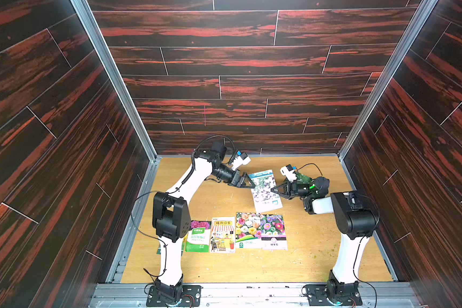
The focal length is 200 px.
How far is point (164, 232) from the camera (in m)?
0.559
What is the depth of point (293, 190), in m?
0.801
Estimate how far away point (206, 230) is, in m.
0.920
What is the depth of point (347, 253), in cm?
59.4
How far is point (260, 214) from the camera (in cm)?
97.0
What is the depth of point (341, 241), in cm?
60.9
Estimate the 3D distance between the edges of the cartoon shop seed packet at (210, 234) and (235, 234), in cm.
11.4
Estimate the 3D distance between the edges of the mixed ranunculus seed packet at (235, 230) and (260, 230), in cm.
11.8
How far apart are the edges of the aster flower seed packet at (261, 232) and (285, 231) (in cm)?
11.4
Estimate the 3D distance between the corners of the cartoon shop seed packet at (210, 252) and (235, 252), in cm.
11.0
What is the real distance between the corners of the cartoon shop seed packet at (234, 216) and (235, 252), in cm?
16.6
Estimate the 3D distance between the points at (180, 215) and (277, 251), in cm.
52.1
